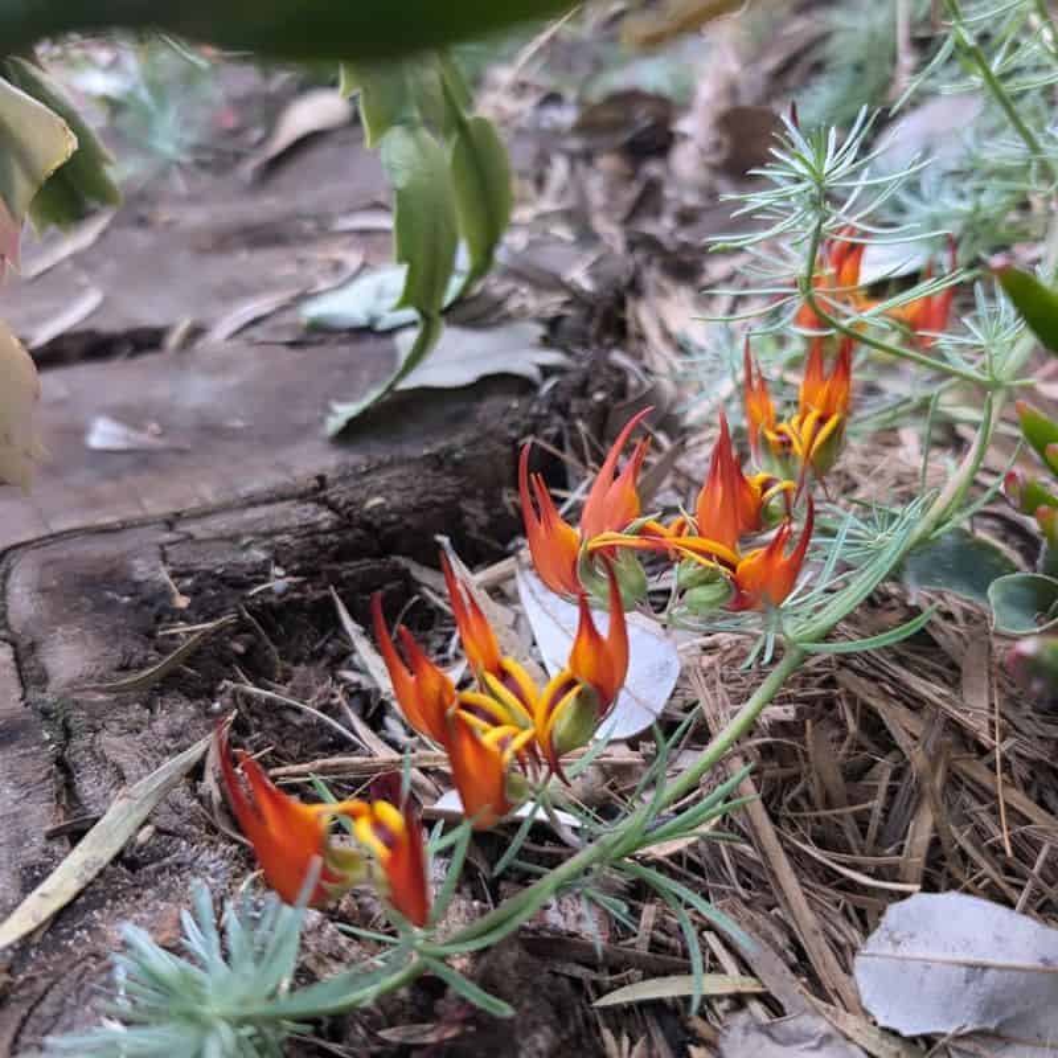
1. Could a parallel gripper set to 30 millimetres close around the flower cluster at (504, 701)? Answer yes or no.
No
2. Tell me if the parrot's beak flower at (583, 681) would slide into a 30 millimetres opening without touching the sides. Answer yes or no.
Yes
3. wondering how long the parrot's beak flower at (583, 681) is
39 millimetres
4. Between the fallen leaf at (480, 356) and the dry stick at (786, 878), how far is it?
197 millimetres
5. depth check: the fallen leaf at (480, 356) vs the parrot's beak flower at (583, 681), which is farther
The fallen leaf
